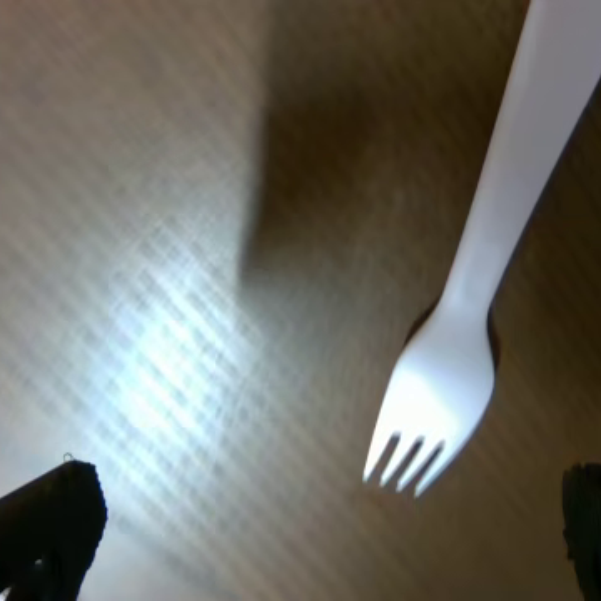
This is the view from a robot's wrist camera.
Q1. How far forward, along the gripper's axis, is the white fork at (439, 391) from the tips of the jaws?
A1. 4.3 centimeters

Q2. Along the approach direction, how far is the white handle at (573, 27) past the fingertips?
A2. 6.0 centimeters

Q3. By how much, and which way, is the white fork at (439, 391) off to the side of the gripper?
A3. 2.9 centimeters right

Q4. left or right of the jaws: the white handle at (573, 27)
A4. right

